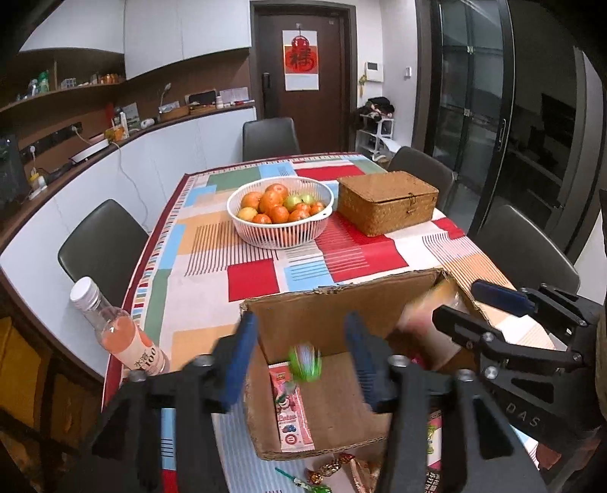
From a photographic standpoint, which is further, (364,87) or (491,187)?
(364,87)

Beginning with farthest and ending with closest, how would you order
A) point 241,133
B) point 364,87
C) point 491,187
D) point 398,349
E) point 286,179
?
point 364,87, point 241,133, point 491,187, point 286,179, point 398,349

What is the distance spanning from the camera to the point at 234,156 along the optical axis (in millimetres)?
1707

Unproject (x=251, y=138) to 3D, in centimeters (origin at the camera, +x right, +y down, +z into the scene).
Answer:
(-34.1, -81.6, 142.6)

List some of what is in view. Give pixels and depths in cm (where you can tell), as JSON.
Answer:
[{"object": "open cardboard box", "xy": [315, 307], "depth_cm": 23.6}, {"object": "lidded wicker box", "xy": [387, 201], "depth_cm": 49.0}, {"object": "pink snack box", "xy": [290, 410], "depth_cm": 24.4}, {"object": "green lollipop", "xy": [305, 362]}]

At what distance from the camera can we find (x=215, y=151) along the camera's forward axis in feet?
5.36

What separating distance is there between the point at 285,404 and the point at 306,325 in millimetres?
109

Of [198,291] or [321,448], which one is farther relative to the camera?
[198,291]

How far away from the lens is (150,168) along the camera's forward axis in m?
1.44

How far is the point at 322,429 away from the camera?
237 mm

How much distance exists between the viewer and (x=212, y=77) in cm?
143.2

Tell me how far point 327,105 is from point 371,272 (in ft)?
7.28

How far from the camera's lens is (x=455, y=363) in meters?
0.22

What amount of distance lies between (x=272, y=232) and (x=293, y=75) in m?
2.11

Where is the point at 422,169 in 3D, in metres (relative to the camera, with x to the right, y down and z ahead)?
(0.458, -0.334, 0.751)

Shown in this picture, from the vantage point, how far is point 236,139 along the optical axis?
1.62m

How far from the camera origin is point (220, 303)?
403 mm

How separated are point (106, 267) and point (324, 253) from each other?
2.247ft
